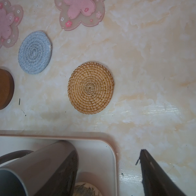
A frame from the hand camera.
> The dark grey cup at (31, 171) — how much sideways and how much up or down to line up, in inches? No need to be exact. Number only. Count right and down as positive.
(-4, 2)
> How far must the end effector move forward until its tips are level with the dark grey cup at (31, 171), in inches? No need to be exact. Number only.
1
